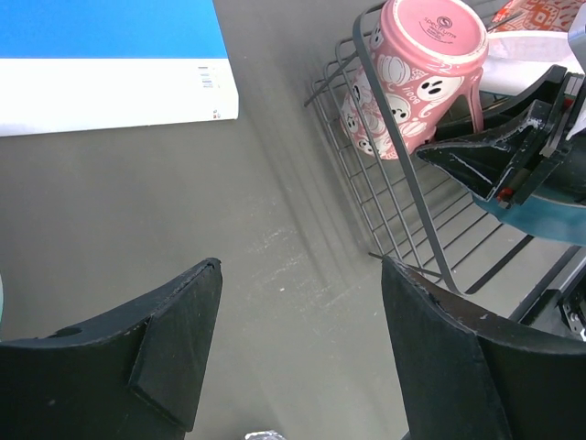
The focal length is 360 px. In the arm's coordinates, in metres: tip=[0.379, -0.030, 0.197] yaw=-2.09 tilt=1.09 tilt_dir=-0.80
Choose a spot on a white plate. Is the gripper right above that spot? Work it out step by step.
White plate: pixel (522, 55)
Going straight down, the gripper lands at: (204, 269)
Error right in the image: about 0.302 m
Error up in the image: about 0.227 m
Image right, in the arm's axes = (cos(yaw), sin(yaw)) = (cos(-2.09), sin(-2.09)) = (-0.496, -0.868)
Image up, in the arm's axes = (-sin(yaw), cos(yaw)) = (0.868, -0.496)
Move = error right * image right + error up * image up = 0.302 * (-0.496, -0.868) + 0.227 * (0.868, -0.496) = (0.047, -0.375) m
Goal = tip + move = (0.379, -0.030) + (0.047, -0.375) = (0.426, -0.405) m
Distance to move = sqrt(0.047^2 + (-0.375)^2) = 0.378 m
Lined up (within 0.02 m)? 0.378 >= 0.02, so no
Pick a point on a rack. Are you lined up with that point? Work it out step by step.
Rack: pixel (419, 202)
Going straight down, the gripper lands at: (204, 269)
Error right in the image: about 0.145 m
Error up in the image: about 0.054 m
Image right, in the arm's axes = (cos(yaw), sin(yaw)) = (cos(-2.09), sin(-2.09)) = (-0.496, -0.868)
Image up, in the arm's axes = (-sin(yaw), cos(yaw)) = (0.868, -0.496)
Move = error right * image right + error up * image up = 0.145 * (-0.496, -0.868) + 0.054 * (0.868, -0.496) = (-0.025, -0.153) m
Goal = tip + move = (0.379, -0.030) + (-0.025, -0.153) = (0.354, -0.183) m
Distance to move = sqrt((-0.025)^2 + (-0.153)^2) = 0.155 m
Lined up (within 0.02 m)? 0.155 >= 0.02, so no
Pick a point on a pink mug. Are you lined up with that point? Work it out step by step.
Pink mug: pixel (428, 45)
Going straight down, the gripper lands at: (204, 269)
Error right in the image: about 0.115 m
Error up in the image: about 0.154 m
Image right, in the arm's axes = (cos(yaw), sin(yaw)) = (cos(-2.09), sin(-2.09)) = (-0.496, -0.868)
Image up, in the arm's axes = (-sin(yaw), cos(yaw)) = (0.868, -0.496)
Move = error right * image right + error up * image up = 0.115 * (-0.496, -0.868) + 0.154 * (0.868, -0.496) = (0.077, -0.176) m
Goal = tip + move = (0.379, -0.030) + (0.077, -0.176) = (0.456, -0.206) m
Distance to move = sqrt(0.077^2 + (-0.176)^2) = 0.192 m
Lined up (within 0.02 m)? 0.192 >= 0.02, so no
